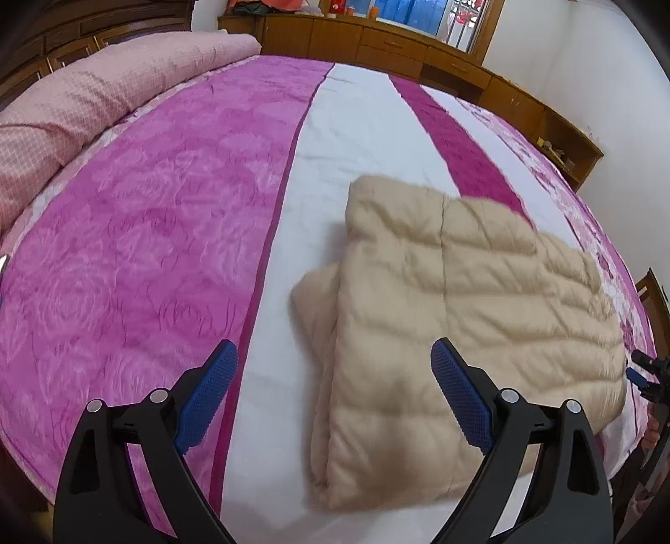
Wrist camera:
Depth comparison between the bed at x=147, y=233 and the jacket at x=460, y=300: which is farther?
the bed
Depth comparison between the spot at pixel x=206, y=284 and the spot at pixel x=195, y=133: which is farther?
the spot at pixel x=195, y=133
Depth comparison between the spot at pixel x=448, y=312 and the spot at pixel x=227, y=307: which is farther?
the spot at pixel x=227, y=307
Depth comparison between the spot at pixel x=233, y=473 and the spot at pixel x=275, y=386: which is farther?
the spot at pixel x=275, y=386
